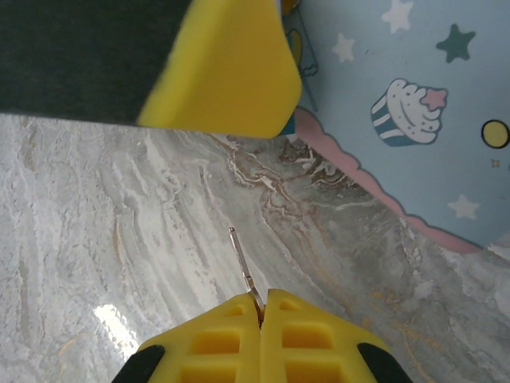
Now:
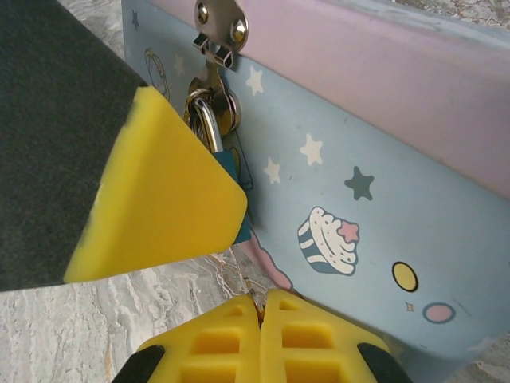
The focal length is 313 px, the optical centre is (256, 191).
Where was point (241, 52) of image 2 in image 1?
out of view
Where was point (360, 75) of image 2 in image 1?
out of view
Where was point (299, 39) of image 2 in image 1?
out of view
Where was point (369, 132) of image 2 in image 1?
out of view
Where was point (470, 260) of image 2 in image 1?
out of view
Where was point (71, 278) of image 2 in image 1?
moved
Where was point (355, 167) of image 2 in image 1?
moved
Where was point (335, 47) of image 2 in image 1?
out of view
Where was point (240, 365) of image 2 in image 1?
on the gripper
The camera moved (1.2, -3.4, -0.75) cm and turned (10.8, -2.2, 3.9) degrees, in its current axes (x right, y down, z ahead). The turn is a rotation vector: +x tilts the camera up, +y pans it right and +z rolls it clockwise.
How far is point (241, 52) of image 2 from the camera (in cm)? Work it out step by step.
In image 1: out of view, so can't triangulate
Estimated depth ≈ 7.8 cm
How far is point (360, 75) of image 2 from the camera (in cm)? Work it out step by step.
In image 1: out of view, so can't triangulate
Estimated depth ≈ 5.8 cm
